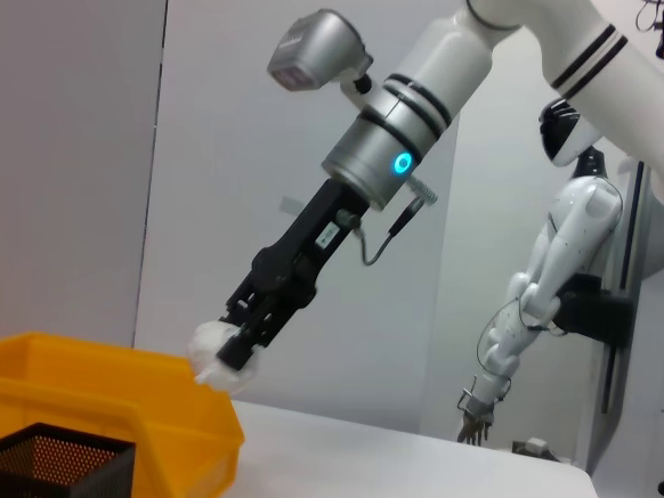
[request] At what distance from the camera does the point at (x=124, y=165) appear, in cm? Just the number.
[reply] 87.6
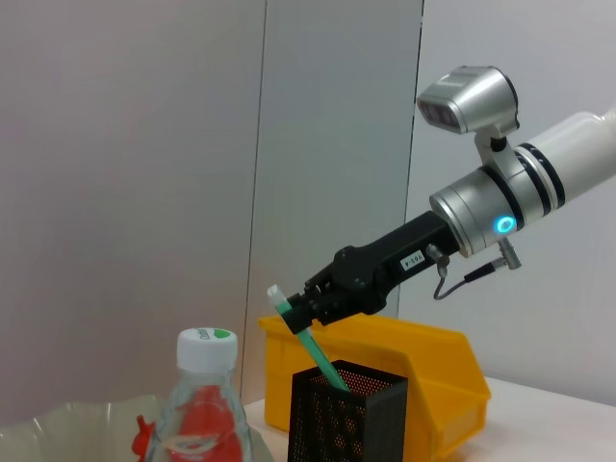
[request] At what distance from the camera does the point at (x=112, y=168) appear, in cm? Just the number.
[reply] 53.5
